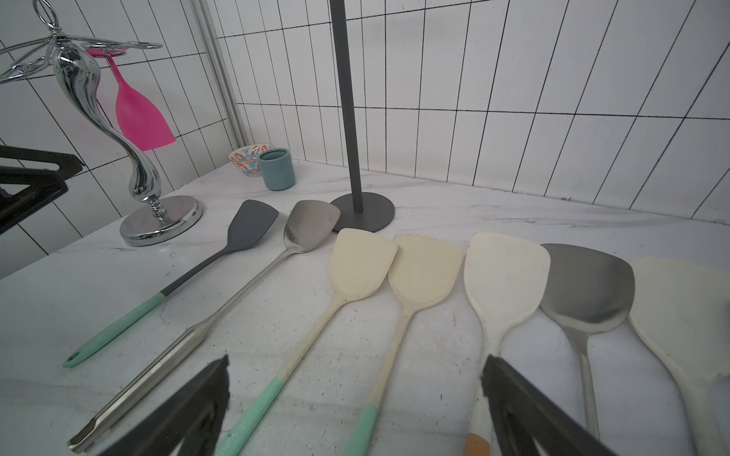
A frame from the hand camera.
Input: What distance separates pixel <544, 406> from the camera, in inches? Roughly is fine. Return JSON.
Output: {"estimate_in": 3}
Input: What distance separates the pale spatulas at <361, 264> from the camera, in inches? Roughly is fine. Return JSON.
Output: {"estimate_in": 14}
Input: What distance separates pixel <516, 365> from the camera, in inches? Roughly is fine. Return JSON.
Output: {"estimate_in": 10}
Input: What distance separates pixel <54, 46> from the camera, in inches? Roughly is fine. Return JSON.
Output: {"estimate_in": 14}
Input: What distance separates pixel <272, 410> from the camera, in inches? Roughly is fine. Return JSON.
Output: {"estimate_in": 10}
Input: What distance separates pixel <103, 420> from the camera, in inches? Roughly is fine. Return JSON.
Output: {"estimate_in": 10}
